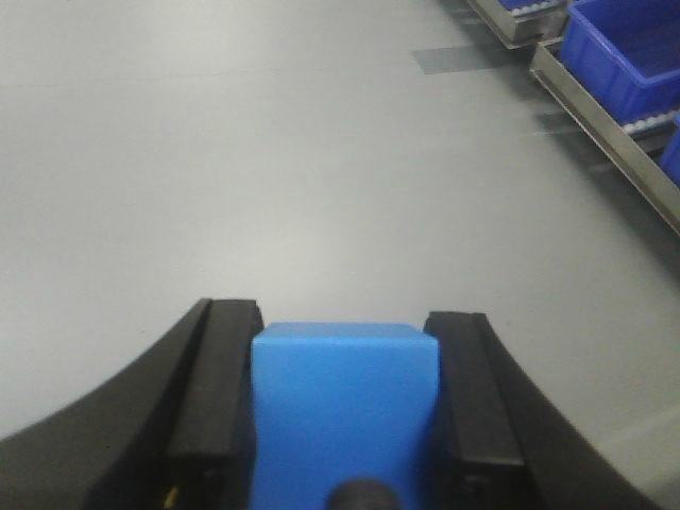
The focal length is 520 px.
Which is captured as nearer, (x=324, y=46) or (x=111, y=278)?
(x=111, y=278)

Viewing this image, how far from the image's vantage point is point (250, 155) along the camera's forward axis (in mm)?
1472

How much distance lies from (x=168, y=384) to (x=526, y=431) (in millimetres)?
56

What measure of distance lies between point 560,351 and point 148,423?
1291 mm

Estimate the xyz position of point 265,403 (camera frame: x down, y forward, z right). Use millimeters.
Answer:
(32, 99, -12)

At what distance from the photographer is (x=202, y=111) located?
1585 millimetres

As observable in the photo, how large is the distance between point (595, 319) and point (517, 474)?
4.501ft

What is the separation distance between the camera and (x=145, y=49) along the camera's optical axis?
5.761 ft

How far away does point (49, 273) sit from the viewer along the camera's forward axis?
50.60 inches

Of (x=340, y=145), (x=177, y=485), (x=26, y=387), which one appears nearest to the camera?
(x=177, y=485)

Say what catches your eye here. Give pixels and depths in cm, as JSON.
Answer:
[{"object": "small matte sky-blue cube", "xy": [346, 408], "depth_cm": 9.9}, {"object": "smooth grey floor", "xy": [266, 158], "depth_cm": 145.7}]

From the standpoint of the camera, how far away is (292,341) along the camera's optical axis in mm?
101

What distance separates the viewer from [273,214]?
53.02 inches

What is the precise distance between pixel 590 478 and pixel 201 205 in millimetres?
1375

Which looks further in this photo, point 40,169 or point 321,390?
point 40,169

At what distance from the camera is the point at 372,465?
100 mm

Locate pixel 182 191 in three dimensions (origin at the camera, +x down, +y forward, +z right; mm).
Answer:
(-107, 1422, -394)

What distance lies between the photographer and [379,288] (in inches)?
49.69
